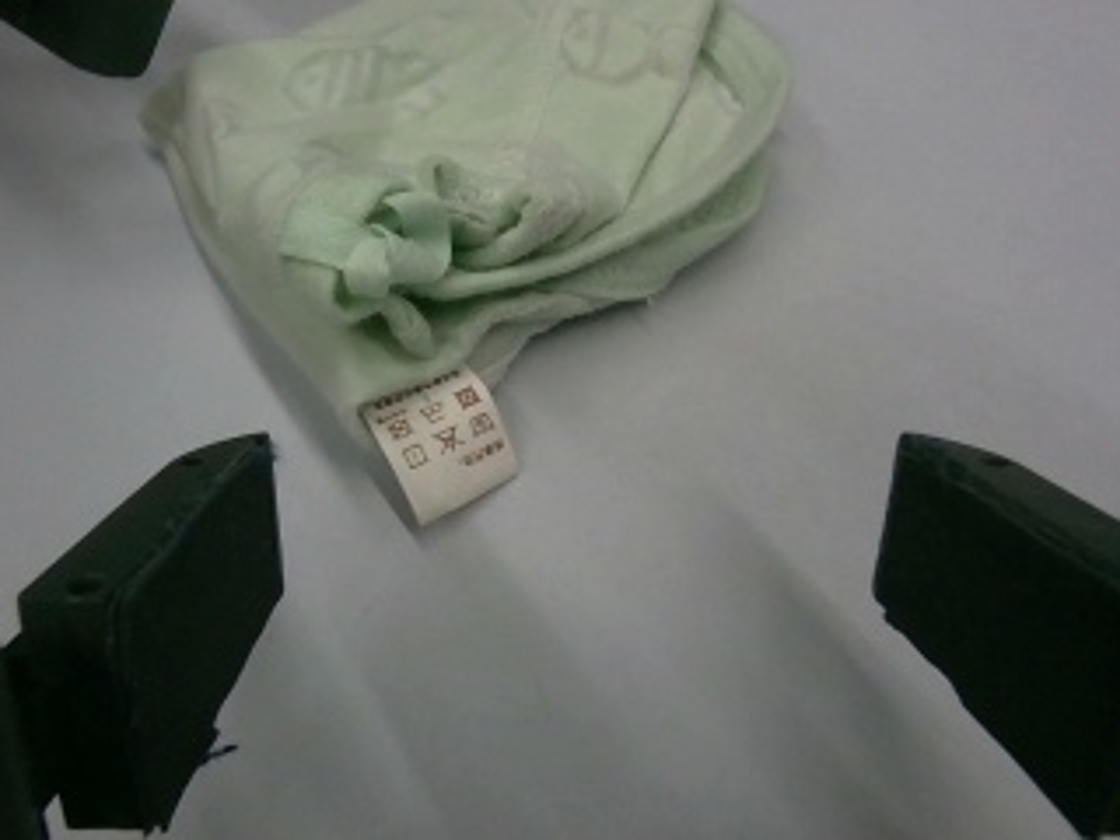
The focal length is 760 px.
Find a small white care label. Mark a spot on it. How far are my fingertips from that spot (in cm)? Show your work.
Where the fingertips would meet: pixel (569, 463), depth ≈ 11.2 cm
Small white care label: pixel (435, 428), depth ≈ 12.7 cm
Ahead = object depth - fingertip depth = 12.7 - 11.2 = 1.5 cm
Right of the fingertips ≈ -2.1 cm
Down from the fingertips ≈ -0.5 cm
Straight-line distance = sqrt(ahead^2 + right^2 + down^2) = sqrt(1.5^2 + (-2.1)^2 + (-0.5)^2) = 2.6 cm
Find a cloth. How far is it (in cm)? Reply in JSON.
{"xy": [463, 166], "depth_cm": 14.1}
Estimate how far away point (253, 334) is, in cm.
14.8
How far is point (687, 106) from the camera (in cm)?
17.5
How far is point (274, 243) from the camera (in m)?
0.116
